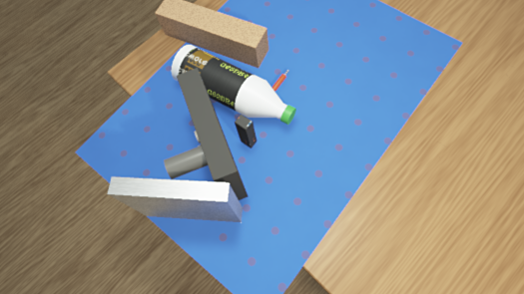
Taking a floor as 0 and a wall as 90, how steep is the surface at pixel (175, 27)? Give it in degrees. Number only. 90
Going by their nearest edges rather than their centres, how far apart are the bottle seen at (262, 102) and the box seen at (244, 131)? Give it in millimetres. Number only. 19
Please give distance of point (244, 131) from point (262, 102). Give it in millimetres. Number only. 61
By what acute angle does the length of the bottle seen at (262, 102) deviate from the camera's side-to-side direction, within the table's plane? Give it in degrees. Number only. 31
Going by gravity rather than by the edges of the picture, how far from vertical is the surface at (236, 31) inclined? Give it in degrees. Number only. 90
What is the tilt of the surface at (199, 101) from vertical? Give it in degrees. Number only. 90
